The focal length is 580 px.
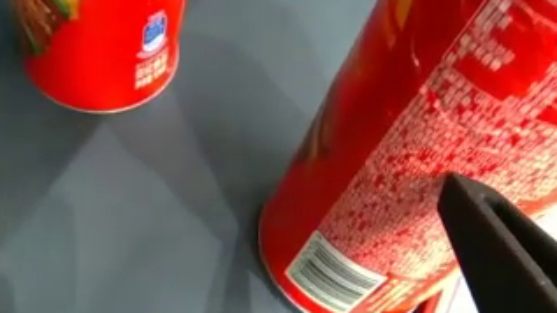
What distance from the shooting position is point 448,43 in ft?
0.411

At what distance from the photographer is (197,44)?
26.3 centimetres

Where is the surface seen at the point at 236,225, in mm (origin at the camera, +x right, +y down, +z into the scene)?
(-17, 27, 221)

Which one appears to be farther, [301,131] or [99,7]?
[301,131]

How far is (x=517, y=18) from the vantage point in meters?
0.114

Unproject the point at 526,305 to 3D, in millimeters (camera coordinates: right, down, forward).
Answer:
(42, 26, 105)

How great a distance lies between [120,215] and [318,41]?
12.7cm

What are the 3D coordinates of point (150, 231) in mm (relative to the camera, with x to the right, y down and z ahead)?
(-48, 28, 211)

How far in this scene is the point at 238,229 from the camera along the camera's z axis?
0.220 meters

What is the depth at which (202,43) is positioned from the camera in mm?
264

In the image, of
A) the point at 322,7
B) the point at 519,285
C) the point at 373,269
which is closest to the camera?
the point at 519,285

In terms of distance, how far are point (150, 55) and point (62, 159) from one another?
53mm

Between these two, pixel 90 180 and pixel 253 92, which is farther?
pixel 253 92

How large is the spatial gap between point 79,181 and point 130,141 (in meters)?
0.027

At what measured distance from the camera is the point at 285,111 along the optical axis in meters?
0.255

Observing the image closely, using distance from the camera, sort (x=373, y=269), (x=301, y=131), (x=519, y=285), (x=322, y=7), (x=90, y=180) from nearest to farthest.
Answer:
(x=519, y=285)
(x=373, y=269)
(x=90, y=180)
(x=301, y=131)
(x=322, y=7)

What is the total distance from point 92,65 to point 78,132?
0.103 ft

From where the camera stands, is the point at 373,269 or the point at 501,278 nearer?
the point at 501,278

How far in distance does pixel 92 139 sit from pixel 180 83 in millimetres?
47

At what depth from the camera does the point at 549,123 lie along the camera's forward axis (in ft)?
0.409

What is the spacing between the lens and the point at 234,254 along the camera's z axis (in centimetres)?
21.5

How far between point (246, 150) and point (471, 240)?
0.130 metres

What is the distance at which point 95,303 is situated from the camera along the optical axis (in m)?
0.192
